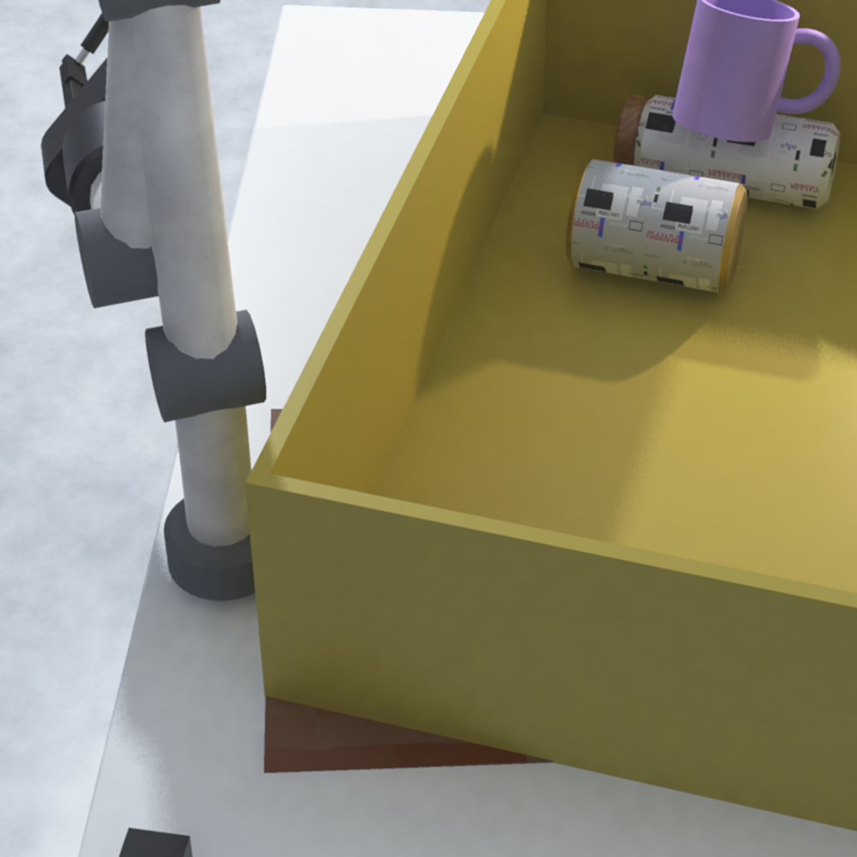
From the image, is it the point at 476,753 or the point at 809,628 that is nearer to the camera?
the point at 809,628

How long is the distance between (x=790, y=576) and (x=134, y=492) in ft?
3.54

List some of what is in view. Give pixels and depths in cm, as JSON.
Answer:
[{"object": "plug", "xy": [92, 39], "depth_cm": 148.5}, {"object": "can", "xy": [656, 225], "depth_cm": 149.9}]

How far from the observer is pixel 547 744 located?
4.076 ft

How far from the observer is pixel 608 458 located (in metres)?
1.42

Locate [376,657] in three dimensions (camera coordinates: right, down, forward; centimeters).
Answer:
(-2.8, 12.4, 123.5)

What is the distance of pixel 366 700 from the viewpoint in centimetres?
126.3

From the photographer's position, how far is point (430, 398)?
1.47m

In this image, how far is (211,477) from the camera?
1.29 metres

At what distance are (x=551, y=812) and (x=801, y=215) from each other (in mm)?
555

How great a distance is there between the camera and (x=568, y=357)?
1.49 meters

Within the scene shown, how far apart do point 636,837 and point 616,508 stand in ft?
0.81

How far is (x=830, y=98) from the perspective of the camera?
63.60 inches

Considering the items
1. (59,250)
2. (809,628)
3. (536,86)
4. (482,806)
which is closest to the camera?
(809,628)

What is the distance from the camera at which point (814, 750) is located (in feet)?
3.88

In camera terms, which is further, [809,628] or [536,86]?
[536,86]

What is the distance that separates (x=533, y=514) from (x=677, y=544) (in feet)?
0.29

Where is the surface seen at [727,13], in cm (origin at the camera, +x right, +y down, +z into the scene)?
(19.7, -27.3, 149.8)
